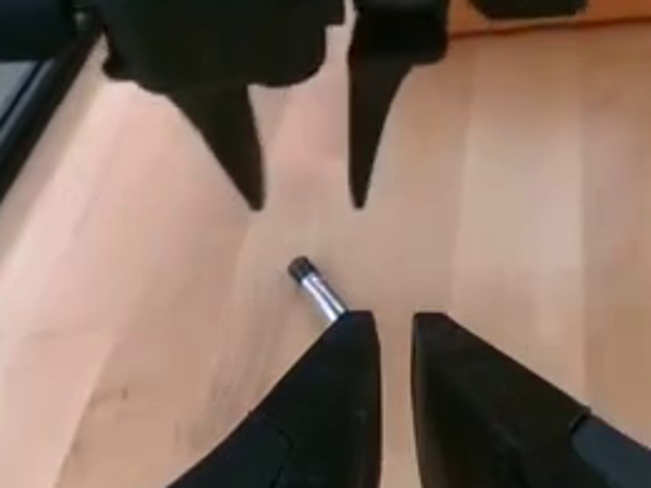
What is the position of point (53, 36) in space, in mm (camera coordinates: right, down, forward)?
(-80, -61, 235)

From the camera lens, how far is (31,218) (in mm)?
418

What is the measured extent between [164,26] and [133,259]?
0.203 m

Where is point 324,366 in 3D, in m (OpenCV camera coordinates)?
(0.000, 0.013, 0.086)

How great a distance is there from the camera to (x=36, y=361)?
34.9cm

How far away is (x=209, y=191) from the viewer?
1.256ft

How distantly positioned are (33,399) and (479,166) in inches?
8.10

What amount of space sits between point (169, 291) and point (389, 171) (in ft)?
0.352

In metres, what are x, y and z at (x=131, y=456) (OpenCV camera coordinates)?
(-0.071, 0.077, 0.300)

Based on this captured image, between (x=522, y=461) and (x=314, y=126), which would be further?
(x=314, y=126)

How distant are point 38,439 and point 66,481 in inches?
1.03

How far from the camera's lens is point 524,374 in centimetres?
8.4

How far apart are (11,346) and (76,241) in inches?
2.32

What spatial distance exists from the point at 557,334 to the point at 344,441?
8.55 inches

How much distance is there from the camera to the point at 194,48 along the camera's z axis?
184 millimetres

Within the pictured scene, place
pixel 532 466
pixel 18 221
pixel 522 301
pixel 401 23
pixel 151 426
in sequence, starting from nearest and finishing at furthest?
pixel 532 466 < pixel 401 23 < pixel 522 301 < pixel 151 426 < pixel 18 221

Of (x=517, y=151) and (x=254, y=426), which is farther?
(x=517, y=151)

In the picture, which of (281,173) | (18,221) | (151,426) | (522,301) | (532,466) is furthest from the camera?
(18,221)

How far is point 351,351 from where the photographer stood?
9.0 cm

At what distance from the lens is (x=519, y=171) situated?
32.4 centimetres

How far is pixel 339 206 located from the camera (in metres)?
0.347

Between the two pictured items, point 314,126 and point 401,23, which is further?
point 314,126

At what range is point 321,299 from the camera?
315 mm
